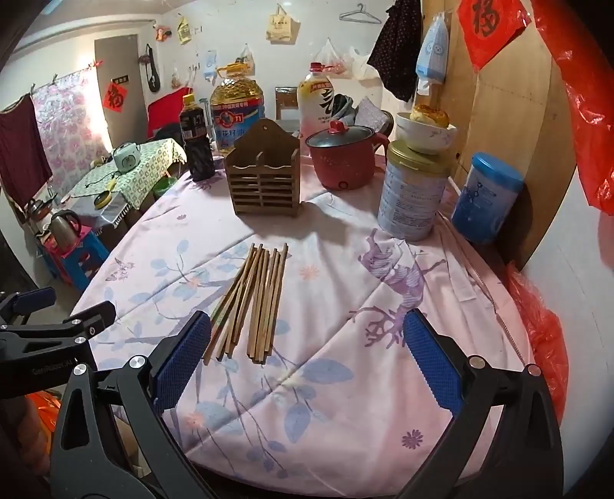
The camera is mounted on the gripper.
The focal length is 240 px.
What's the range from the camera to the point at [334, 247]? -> 43.8 centimetres
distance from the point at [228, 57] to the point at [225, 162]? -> 255.3 centimetres
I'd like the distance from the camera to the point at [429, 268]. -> 38.7 centimetres
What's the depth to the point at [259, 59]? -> 193.8 centimetres
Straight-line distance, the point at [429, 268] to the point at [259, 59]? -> 268.7 centimetres
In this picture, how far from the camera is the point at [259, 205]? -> 49.6 centimetres
